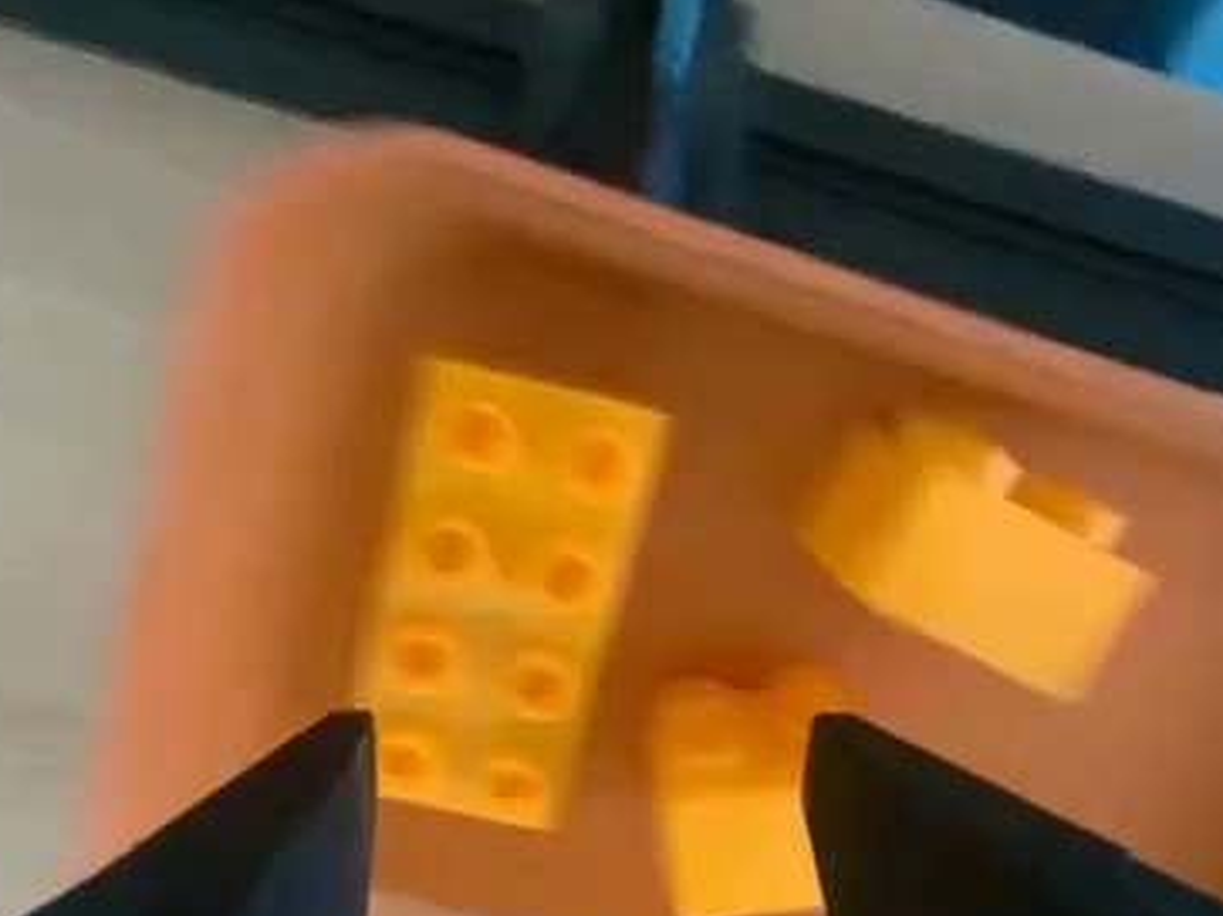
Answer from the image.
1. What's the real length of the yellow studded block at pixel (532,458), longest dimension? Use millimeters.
60 millimeters
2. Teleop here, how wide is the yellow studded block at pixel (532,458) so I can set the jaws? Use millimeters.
31 millimeters
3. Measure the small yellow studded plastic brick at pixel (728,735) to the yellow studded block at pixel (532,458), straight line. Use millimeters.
51 millimeters
